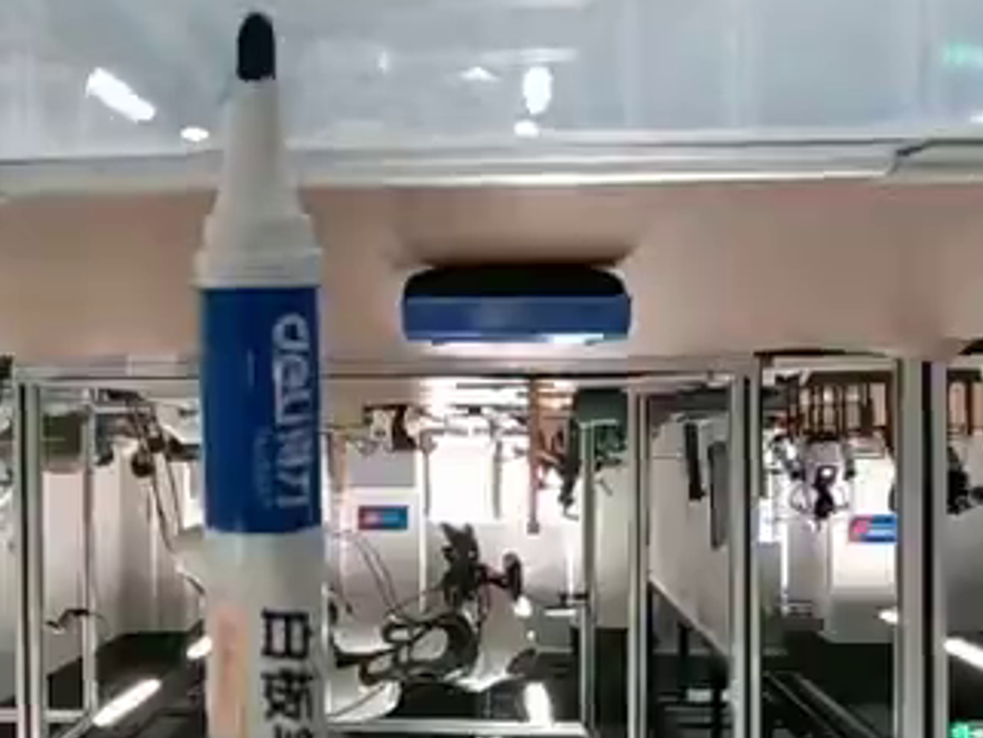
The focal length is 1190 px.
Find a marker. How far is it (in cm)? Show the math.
Pixel: (258, 592)
Edge pixels: (208, 573), (321, 571)
Apparent size = sqrt((321 - 208)^2 + (573 - 571)^2) = 113 px
Physical size: about 1.3 cm
Distance from the camera = focal length * physical size / apparent size = 1190 * 1.3 / 113 = 13.7 cm
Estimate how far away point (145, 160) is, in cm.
27.5
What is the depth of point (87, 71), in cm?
20.9
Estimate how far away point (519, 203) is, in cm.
36.9
